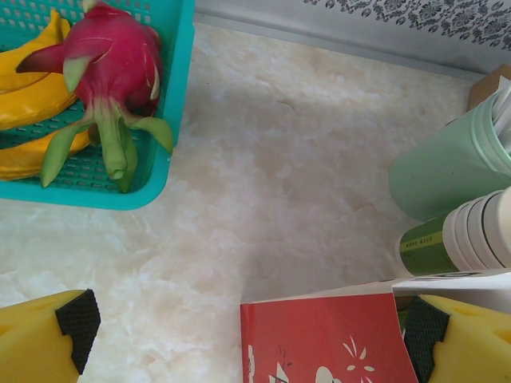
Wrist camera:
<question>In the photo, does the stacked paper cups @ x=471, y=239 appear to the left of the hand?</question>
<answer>No</answer>
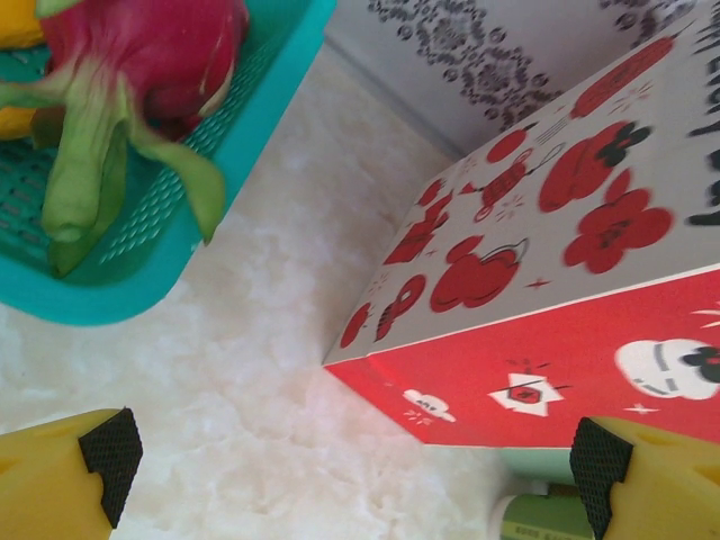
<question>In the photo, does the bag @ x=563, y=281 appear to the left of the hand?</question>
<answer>No</answer>
